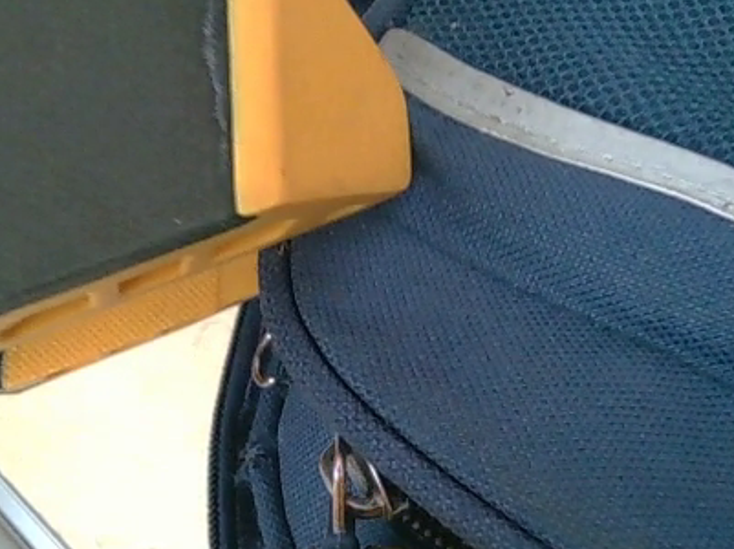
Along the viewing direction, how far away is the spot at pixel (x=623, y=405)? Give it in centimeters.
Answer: Around 9.7 cm.
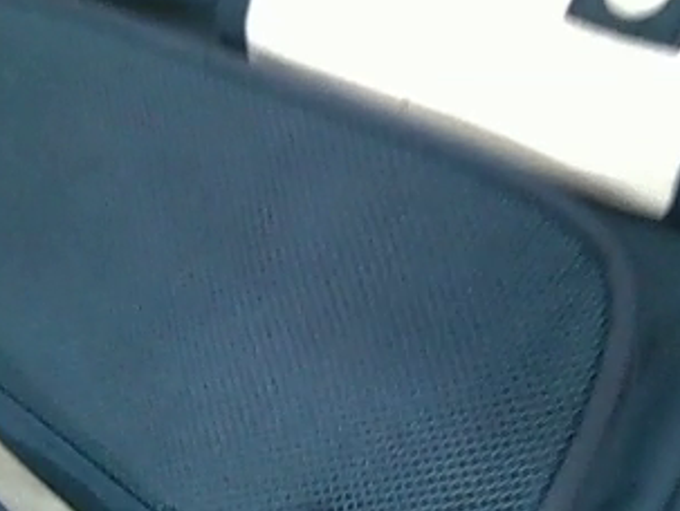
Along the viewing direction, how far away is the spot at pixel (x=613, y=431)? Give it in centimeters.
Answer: Around 16.5 cm.
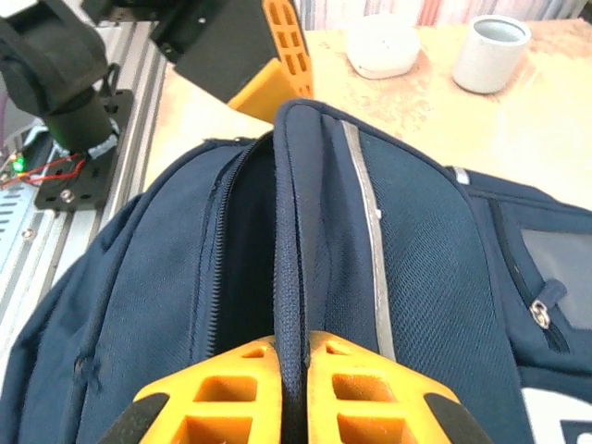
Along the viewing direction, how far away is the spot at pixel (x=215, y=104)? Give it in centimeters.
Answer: Around 49.0 cm.
